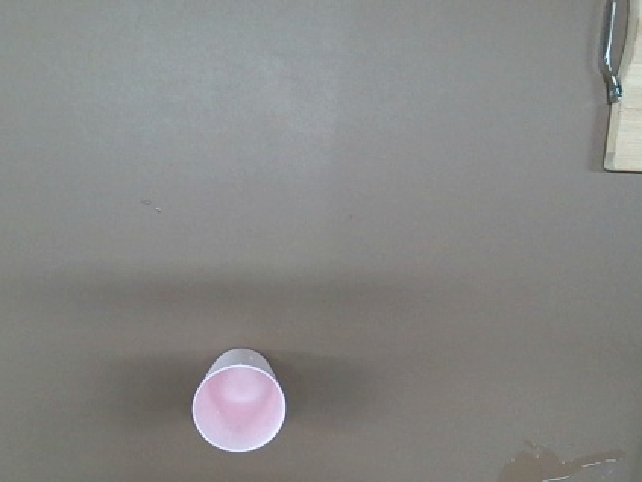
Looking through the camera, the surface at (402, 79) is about 53 cm away.
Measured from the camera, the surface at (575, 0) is 54 cm away.
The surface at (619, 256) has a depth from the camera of 58 cm.
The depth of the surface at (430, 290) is 56 cm.
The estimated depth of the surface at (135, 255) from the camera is 52 cm.
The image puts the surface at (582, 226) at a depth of 57 cm.
